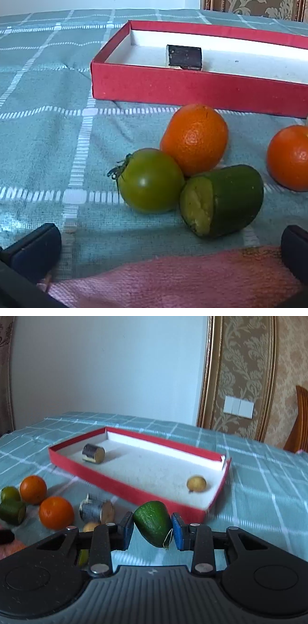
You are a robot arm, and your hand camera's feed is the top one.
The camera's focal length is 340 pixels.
**Let's figure out how wide the green tomato-like fruit at [150, 181] is.**
Around 32 mm.

